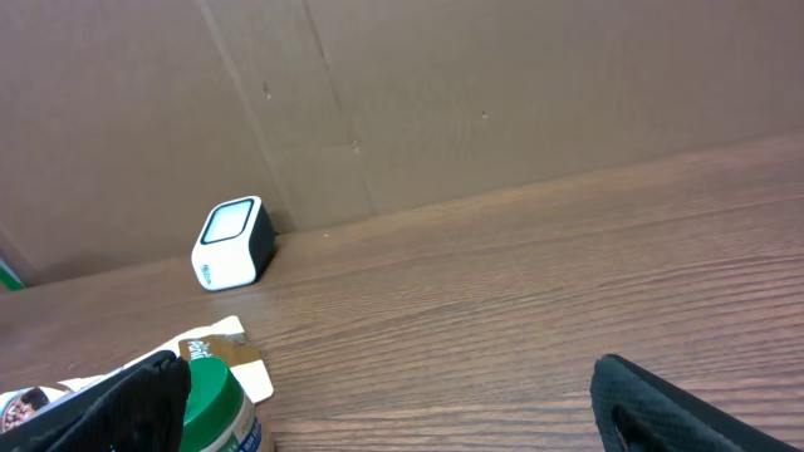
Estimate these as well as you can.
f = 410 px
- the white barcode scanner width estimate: 12.3 centimeters
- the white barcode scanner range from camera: 54.7 centimeters
